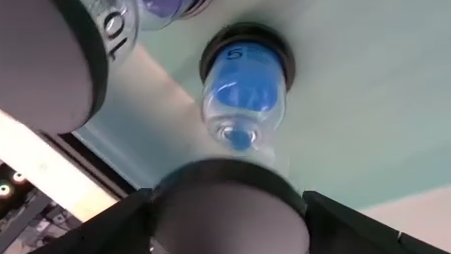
Distance from the blue sand timer located at (243, 104) to the point at (338, 227)? In meters, please. Round it.
Around 0.06 meters.

How much greater is the camera distance to the point at (135, 130) than to the blue sand timer located at (243, 104)? In meters, please. Round it.
Around 0.10 meters.

Tell me the distance from the viewpoint to the point at (304, 114). In meters, please. Round it.
Around 0.18 meters.

Which one's nearer, the point at (236, 53) or the point at (321, 149)?
The point at (236, 53).

If I drew a straight line from the point at (304, 114) to the point at (236, 53), how long would it be? In meters, please. Round it.
Around 0.06 meters.

Quick one: depth of the point at (427, 31)? In meters, please. Round it.
Around 0.14 meters.

The point at (338, 227) is it farther from camera than the point at (422, 83)?
No.

Please give distance of the point at (321, 149) from the point at (422, 83). In meters, please. Round it.
Around 0.06 meters.

